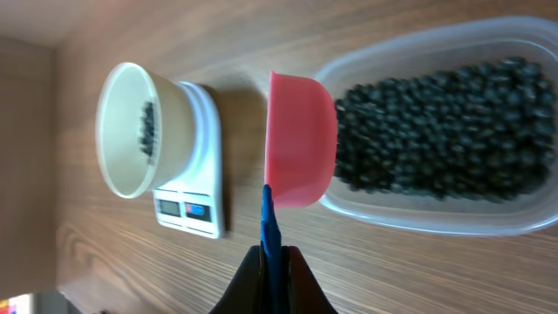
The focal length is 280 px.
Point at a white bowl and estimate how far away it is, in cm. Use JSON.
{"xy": [134, 174], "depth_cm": 40.4}
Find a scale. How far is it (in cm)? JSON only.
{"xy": [187, 197], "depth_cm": 41.0}
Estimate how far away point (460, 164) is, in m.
0.193
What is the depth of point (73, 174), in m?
0.787
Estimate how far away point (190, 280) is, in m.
0.447
